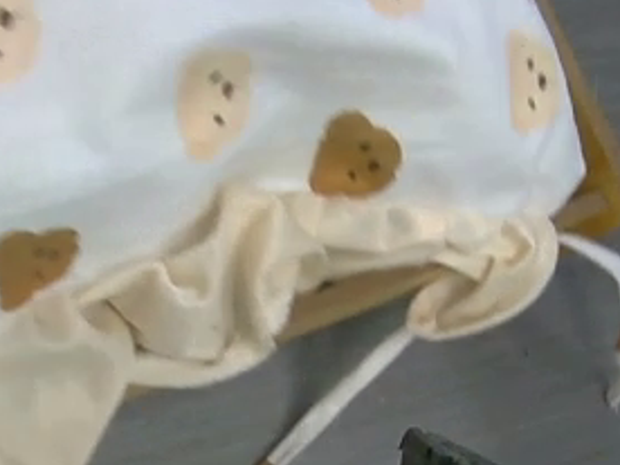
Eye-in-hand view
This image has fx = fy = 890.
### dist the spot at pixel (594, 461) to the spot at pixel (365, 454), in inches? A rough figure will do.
Approximately 5 in.

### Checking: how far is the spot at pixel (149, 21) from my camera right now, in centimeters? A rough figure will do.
Approximately 27 cm.

